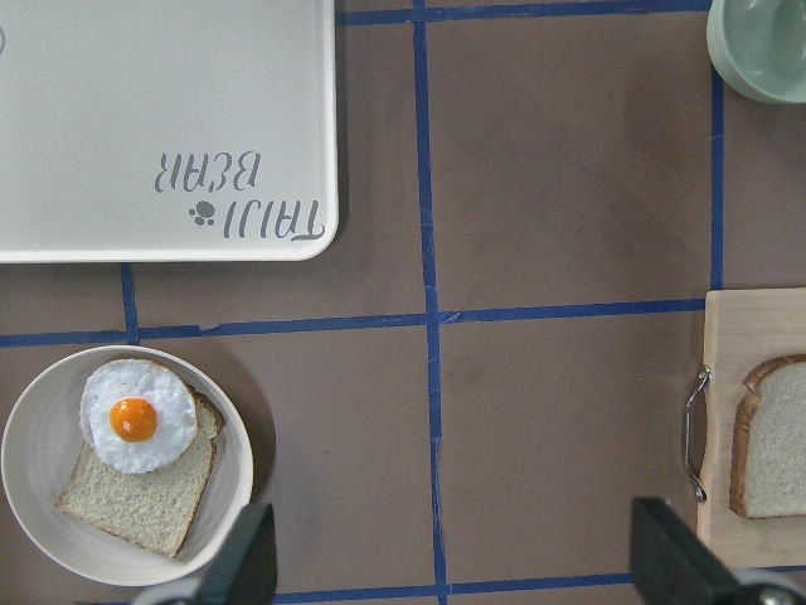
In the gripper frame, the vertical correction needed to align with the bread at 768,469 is 10.7 centimeters down.
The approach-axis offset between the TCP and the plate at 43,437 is 30.9 centimeters.
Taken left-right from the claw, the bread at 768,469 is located 28.3 centimeters to the right.
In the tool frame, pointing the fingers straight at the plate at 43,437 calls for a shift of 30.9 centimeters to the left and 8.1 centimeters down.
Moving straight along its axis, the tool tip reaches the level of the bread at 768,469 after 30.4 centimeters.
